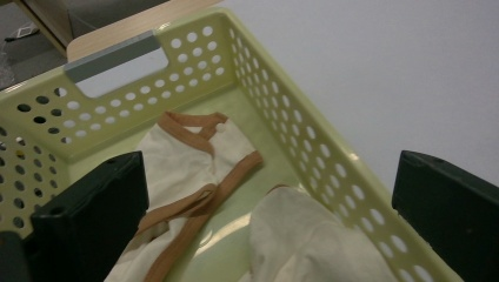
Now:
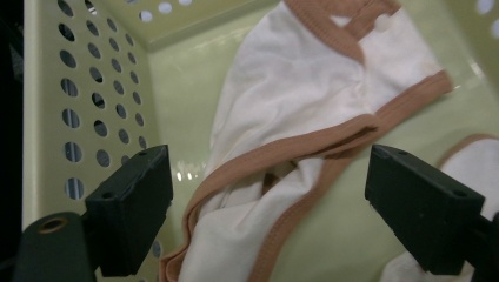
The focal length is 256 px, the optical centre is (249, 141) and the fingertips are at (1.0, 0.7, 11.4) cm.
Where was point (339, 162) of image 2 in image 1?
[199, 218]
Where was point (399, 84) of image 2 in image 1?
[232, 162]
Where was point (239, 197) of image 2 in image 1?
[129, 256]
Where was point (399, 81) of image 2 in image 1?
[232, 160]
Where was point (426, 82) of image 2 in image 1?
[245, 159]
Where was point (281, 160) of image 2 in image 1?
[154, 224]
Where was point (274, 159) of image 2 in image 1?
[149, 224]
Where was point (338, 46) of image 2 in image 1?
[195, 145]
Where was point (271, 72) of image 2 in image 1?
[151, 166]
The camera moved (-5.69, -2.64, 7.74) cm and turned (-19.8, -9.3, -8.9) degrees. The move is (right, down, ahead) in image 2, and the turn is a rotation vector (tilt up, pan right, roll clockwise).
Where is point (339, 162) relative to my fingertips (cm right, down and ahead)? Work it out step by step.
In image 1: (199, 218)
Lens distortion: small
Corrected for the turn = (199, 218) rotated by (19.8, 9.3, 8.9) degrees = (239, 122)
Parallax in x = 239 - 339 = -100 px
Pixels from centre = 239 - 249 = -10 px
Depth = (focal length * move right - pixels from centre * move ahead) / parallax = (256 * (-5.69) - (-10) * 7.74) / (-100) = (-1456.64 - (-77.4)) / (-100) = -1379.24 / (-100) = 13.8 cm
Right of the camera = (x - centre x) * depth / focal length = (339 - 249) * 13.8 / 256 = 4.9 cm
Down from the camera = (y - centre y) * depth / focal length = (162 - 141) * 13.8 / 256 = 1.1 cm
From the fingertips = (right, down, depth) - fingertips = (4.9, 1.1, 13.8) - (1.0, 0.7, 11.4) = (3.9, 0.4, 2.4) cm
Between the fingers? no
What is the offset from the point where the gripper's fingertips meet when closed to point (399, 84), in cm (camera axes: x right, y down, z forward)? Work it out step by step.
In image 1: (232, 162)
Lens distortion: small
Corrected for the turn = (232, 162) rotated by (19.8, 9.3, 8.9) degrees = (278, 72)
Parallax in x = 278 - 399 = -121 px
Pixels from centre = 278 - 249 = 29 px
Depth = (focal length * move right - pixels from centre * move ahead) / parallax = (256 * (-5.69) - 29 * 7.74) / (-121) = (-1456.64 - 224.46) / (-121) = -1681.1 / (-121) = 13.9 cm
Right of the camera = (x - centre x) * depth / focal length = (399 - 249) * 13.9 / 256 = 8.1 cm
Down from the camera = (y - centre y) * depth / focal length = (84 - 141) * 13.9 / 256 = -3.1 cm
From the fingertips = (right, down, depth) - fingertips = (8.1, -3.1, 13.9) - (1.0, 0.7, 11.4) = (7.1, -3.8, 2.5) cm
Between the fingers? no
